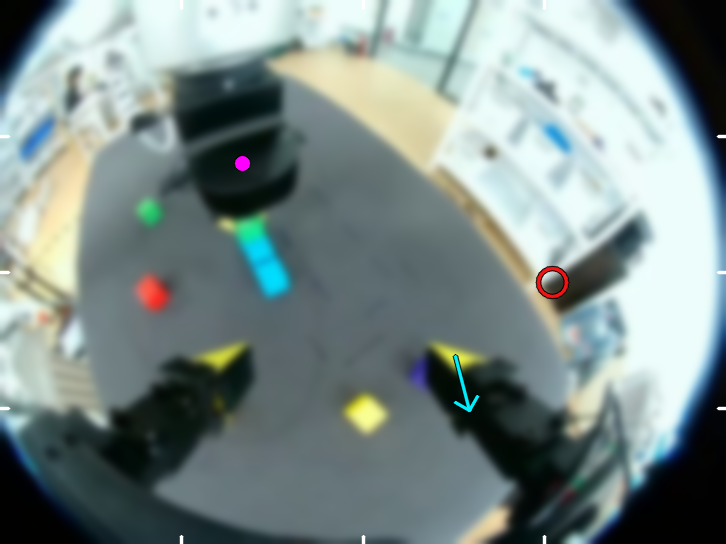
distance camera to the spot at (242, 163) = 11.6 cm
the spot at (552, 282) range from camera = 120.3 cm
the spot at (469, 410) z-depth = 6.0 cm
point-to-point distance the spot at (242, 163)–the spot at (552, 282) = 182.7 cm
